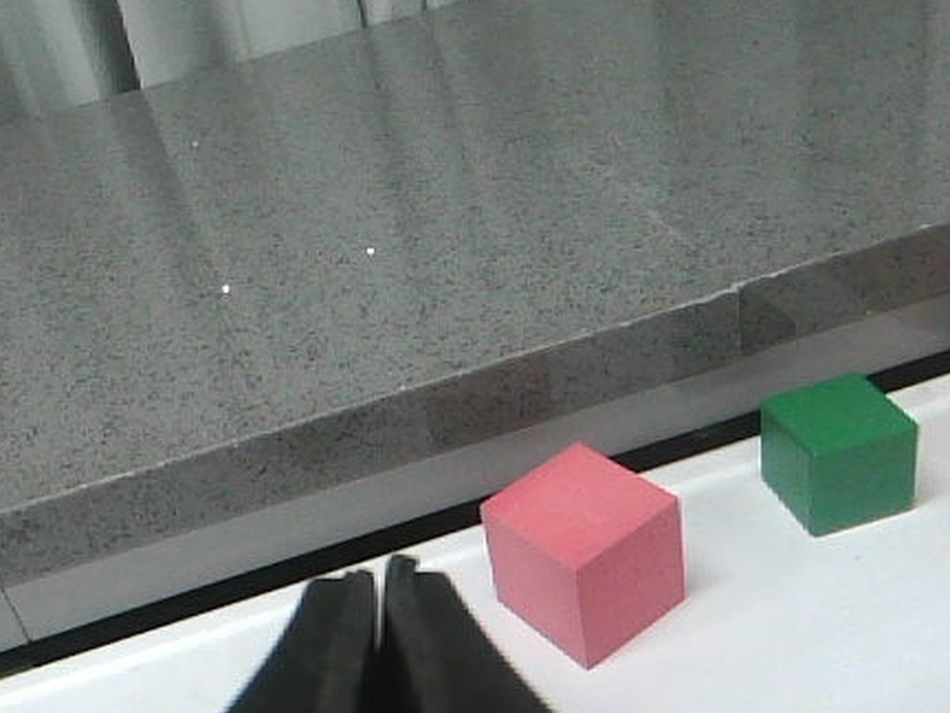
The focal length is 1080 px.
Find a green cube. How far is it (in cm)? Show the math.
Pixel: (836, 443)
Edges: (765, 474), (917, 431)
Size in pixels = sqrt((917 - 765)^2 + (474 - 431)^2) = 158 px
True size: about 6.9 cm
Depth = focal length * true size / size in pixels = 1080 * 6.9 / 158 = 47.2 cm
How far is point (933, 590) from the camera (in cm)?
45.5
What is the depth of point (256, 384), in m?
0.513
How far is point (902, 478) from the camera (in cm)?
47.8
